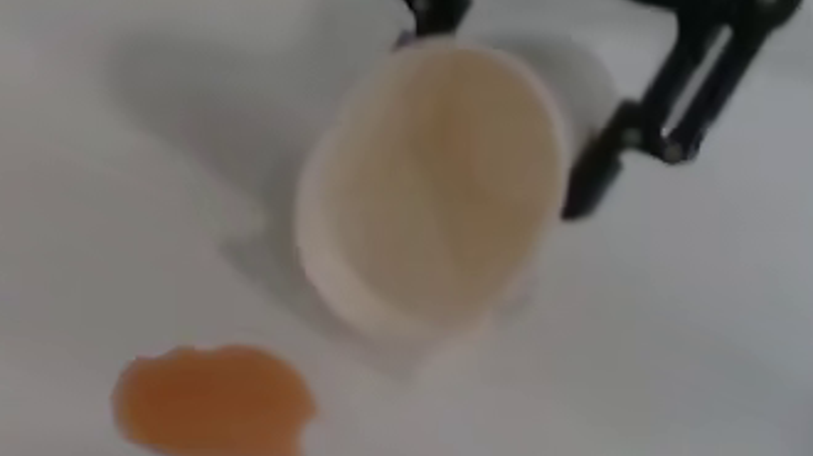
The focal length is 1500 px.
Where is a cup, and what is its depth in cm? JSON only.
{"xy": [432, 188], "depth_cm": 38.8}
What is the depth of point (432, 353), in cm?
38.5
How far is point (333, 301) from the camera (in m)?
0.383
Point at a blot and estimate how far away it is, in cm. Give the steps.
Pixel: (210, 403)
Edge pixels: (114, 407), (316, 407)
Apparent size = 316 - 114 = 202 px
Physical size ≈ 4.9 cm
Depth = focal length · physical size / apparent size = 1500 · 4.9 / 202 = 36.4 cm
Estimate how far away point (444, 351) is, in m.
0.387
